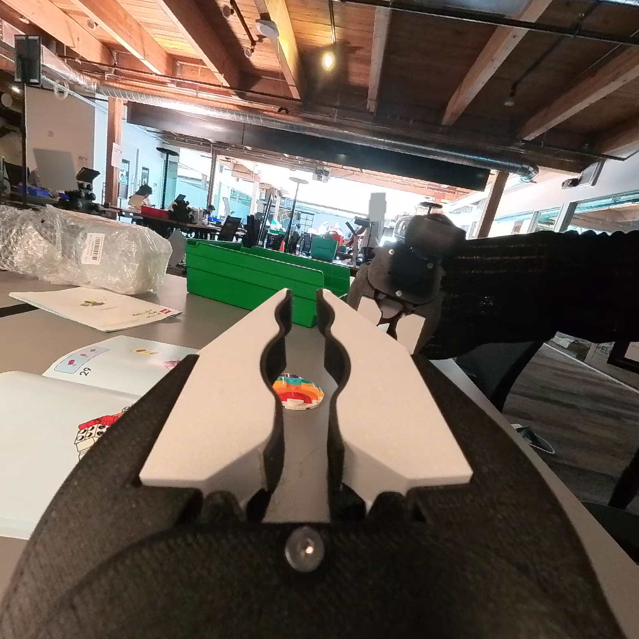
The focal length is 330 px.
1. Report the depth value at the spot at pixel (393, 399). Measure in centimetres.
8 centimetres from the camera.
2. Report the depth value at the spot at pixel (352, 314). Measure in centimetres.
12 centimetres from the camera.
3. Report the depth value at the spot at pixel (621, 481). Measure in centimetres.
76 centimetres from the camera.
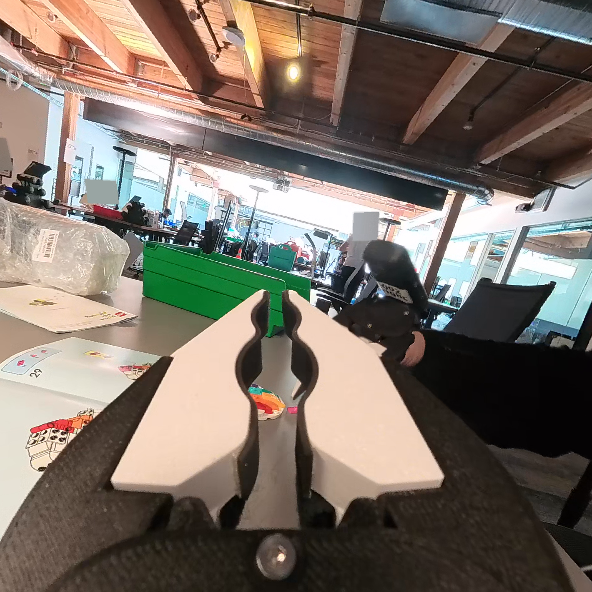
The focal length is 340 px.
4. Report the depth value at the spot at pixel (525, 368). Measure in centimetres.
40 centimetres from the camera.
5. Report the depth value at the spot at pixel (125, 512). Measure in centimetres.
5 centimetres from the camera.
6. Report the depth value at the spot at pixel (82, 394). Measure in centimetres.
25 centimetres from the camera.
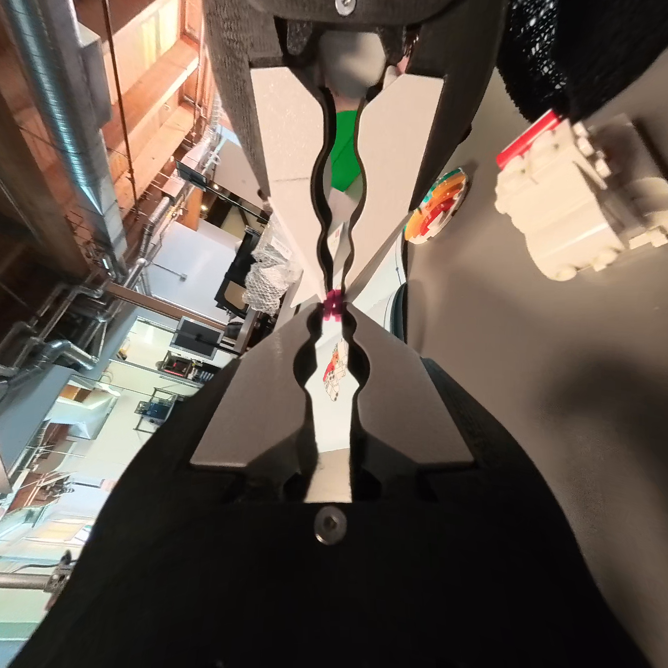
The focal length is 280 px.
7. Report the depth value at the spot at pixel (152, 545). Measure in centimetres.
5 centimetres from the camera.
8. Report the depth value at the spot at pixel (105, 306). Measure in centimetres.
466 centimetres from the camera.
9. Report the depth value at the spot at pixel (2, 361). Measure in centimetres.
343 centimetres from the camera.
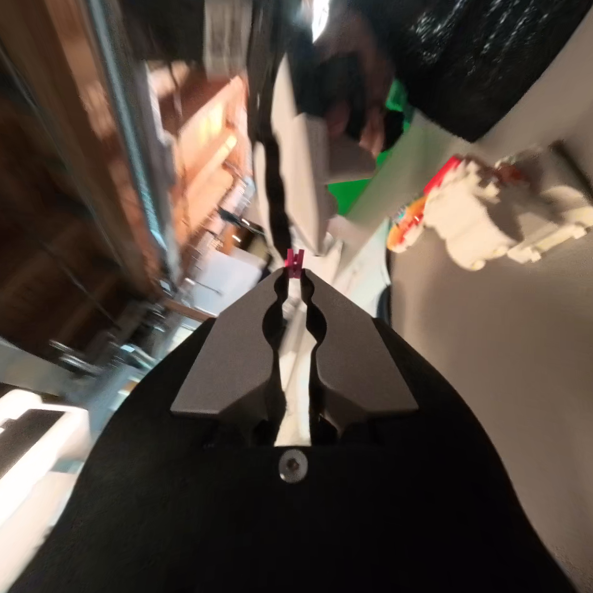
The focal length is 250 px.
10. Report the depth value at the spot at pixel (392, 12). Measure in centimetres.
16 centimetres from the camera.
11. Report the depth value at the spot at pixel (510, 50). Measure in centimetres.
16 centimetres from the camera.
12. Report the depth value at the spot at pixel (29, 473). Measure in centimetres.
36 centimetres from the camera.
